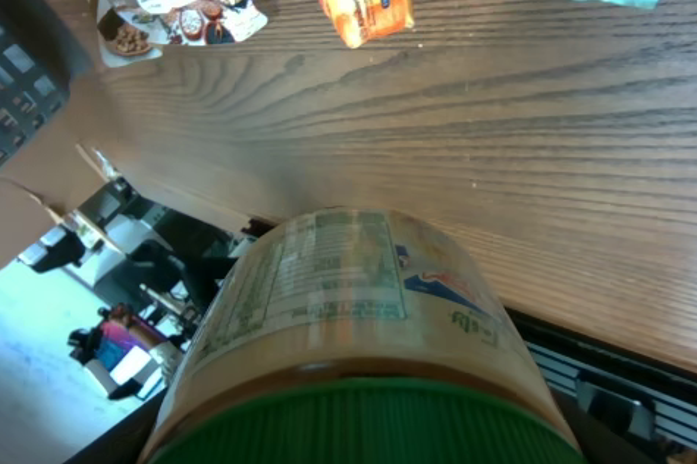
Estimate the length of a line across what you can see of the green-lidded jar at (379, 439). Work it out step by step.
Physical span ≈ 5.1 cm
Endpoints: (175, 439), (564, 439)
Apparent span = 564 − 175 = 389 px
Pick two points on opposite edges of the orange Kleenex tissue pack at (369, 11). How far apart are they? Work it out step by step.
Physical span ≈ 2.8 cm
Endpoints: (325, 11), (411, 11)
Apparent span = 411 − 325 = 86 px
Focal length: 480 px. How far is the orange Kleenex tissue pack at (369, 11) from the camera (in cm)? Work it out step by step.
Distance from the camera = focal length × physical span / apparent span = 480 × 2.8 / 86 = 15.6 cm
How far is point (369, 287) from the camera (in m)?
0.077
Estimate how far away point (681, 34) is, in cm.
14.1
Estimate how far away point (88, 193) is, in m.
0.855
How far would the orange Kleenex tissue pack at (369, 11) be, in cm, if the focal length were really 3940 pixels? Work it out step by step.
Distance from the camera = focal length × physical span / apparent span = 3940 × 2.8 / 86 = 128.3 cm
